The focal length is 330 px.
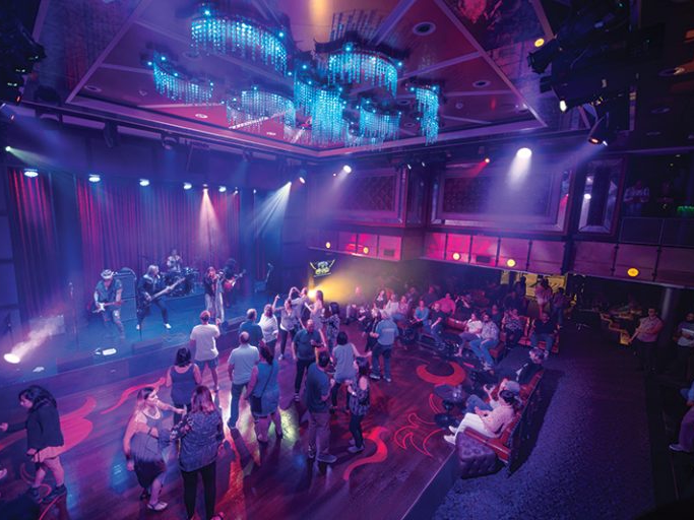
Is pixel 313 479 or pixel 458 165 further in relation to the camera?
pixel 458 165

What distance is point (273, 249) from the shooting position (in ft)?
38.9

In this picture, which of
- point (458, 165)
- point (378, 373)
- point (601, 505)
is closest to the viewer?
point (601, 505)

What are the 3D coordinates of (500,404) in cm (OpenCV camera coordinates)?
(231, 220, 510)

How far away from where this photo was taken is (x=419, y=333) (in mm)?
9299

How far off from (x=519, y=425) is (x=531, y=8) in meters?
5.07

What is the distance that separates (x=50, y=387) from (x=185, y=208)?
732 cm

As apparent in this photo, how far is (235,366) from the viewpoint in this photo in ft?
16.3

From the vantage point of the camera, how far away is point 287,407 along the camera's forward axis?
6.07 metres

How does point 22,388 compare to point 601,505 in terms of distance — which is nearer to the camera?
point 601,505

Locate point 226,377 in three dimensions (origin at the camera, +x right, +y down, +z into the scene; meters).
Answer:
(-2.60, 2.51, 6.90)

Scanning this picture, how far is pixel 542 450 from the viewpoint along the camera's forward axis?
5.22 meters

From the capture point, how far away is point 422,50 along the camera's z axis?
373 cm

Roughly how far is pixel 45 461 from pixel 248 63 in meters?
5.46

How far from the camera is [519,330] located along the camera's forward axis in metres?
8.63

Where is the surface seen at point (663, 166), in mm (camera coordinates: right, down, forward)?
(7312, -2179, 7999)

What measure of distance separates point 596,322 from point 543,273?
5200mm

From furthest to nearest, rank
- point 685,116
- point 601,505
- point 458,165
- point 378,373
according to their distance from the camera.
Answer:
1. point 458,165
2. point 378,373
3. point 685,116
4. point 601,505

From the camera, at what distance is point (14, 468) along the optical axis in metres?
4.25

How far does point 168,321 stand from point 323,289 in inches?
205

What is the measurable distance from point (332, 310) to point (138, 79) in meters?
5.05

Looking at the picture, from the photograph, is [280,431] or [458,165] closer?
[280,431]

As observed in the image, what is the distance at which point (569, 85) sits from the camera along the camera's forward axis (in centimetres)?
313
